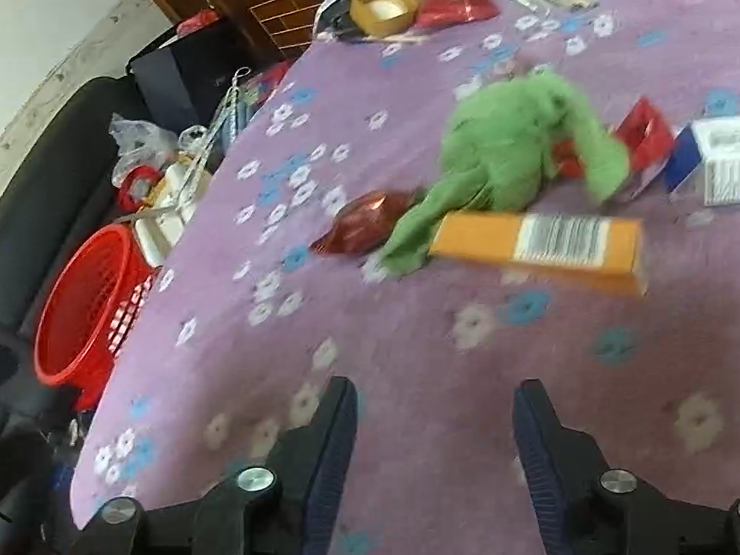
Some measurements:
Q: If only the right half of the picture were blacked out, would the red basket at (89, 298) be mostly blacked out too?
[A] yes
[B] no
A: B
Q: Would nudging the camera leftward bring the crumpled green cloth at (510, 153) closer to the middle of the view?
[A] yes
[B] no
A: B
